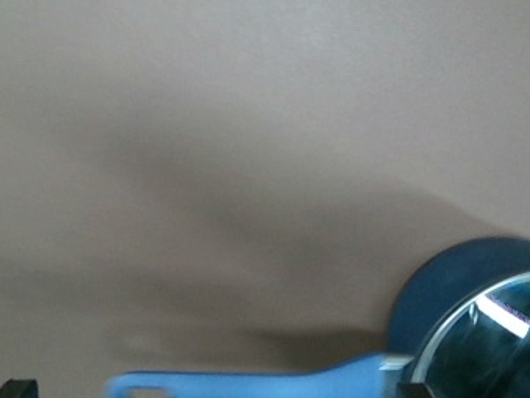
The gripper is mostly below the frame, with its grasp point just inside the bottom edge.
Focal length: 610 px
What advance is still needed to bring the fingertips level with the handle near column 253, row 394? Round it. around 17cm
